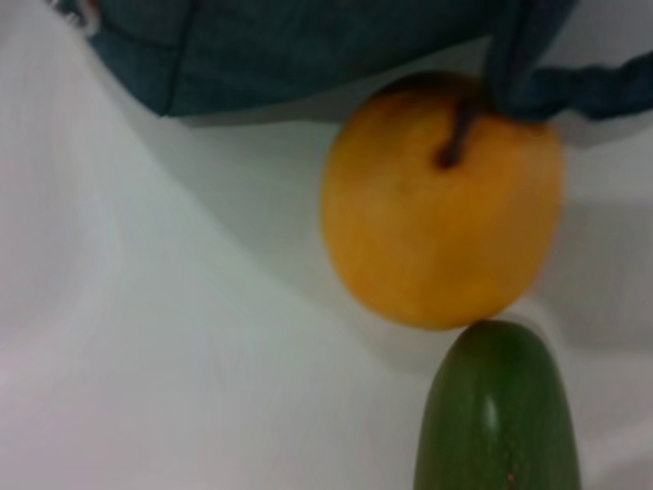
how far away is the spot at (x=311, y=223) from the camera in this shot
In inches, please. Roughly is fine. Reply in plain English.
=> The range from the camera to the spot at (x=311, y=223) is 9 inches.
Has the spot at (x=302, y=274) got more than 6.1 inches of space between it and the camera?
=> Yes.
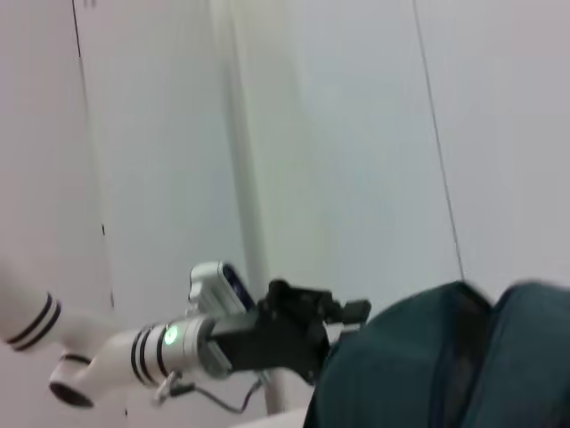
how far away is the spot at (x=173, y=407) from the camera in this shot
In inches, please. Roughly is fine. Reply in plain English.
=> The range from the camera to the spot at (x=173, y=407) is 60 inches.
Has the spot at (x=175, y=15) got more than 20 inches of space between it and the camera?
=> Yes.
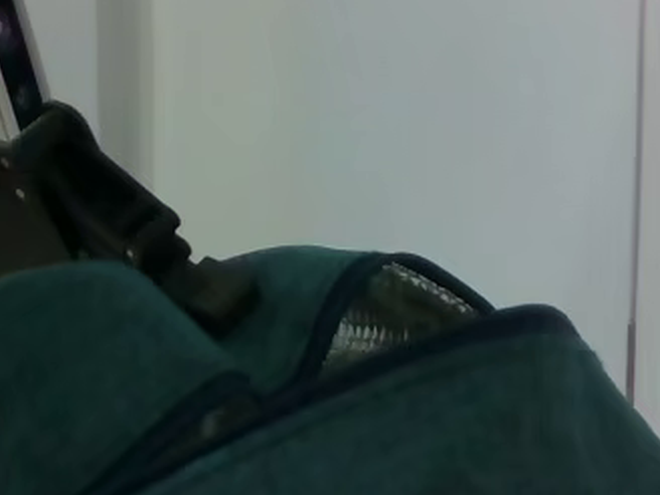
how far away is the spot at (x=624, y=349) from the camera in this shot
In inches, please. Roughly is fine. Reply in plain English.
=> The range from the camera to the spot at (x=624, y=349) is 24 inches.
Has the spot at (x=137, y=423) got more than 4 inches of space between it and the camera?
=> Yes.
